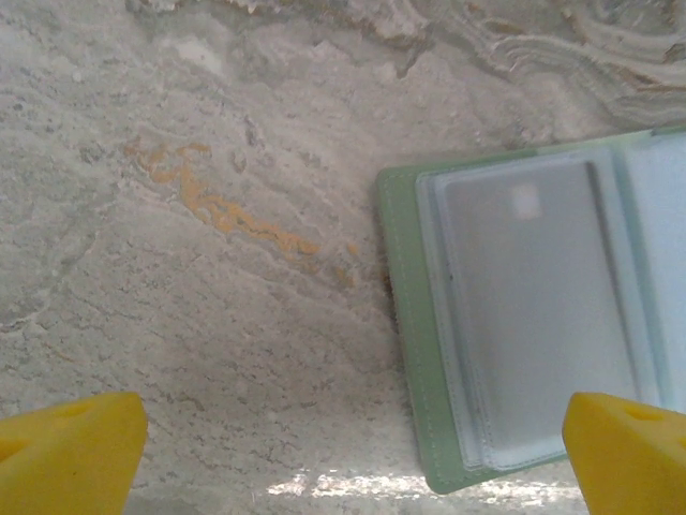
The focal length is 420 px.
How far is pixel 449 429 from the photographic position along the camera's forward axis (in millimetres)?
134

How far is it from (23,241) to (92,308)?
0.101 ft

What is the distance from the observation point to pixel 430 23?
147mm

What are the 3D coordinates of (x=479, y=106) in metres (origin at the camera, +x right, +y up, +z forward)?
(0.046, 0.053, 0.147)

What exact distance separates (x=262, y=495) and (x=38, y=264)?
0.103 m

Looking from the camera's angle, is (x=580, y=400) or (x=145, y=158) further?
(x=145, y=158)

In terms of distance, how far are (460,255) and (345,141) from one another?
54 millimetres

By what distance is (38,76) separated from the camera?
0.136m

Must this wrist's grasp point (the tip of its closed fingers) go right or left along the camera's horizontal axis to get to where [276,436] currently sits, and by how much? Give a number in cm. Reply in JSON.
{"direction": "left", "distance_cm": 2.5}

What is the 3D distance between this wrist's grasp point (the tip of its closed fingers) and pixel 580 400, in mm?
48

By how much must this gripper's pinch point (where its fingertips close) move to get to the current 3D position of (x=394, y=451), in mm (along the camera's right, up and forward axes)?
(14, -29, 45)

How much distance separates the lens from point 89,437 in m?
0.075

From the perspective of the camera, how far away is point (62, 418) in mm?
76

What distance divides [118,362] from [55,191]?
2.31 inches

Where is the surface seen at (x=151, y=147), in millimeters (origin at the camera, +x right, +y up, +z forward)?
(-65, 36, 138)

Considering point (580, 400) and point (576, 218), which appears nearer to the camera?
point (580, 400)

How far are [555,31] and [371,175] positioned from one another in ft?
0.284

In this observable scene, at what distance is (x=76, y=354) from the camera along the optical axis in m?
0.132

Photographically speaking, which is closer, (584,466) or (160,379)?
(584,466)

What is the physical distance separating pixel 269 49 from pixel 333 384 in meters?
0.114

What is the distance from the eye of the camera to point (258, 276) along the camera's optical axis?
0.138 metres

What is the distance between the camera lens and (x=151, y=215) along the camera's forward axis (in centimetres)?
13.6

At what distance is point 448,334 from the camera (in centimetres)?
13.3

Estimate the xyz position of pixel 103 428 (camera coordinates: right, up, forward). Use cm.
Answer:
(-4.7, -3.2, 7.9)

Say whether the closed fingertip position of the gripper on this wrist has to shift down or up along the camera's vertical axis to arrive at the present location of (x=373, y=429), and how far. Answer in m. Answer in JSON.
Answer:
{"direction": "down", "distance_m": 0.021}
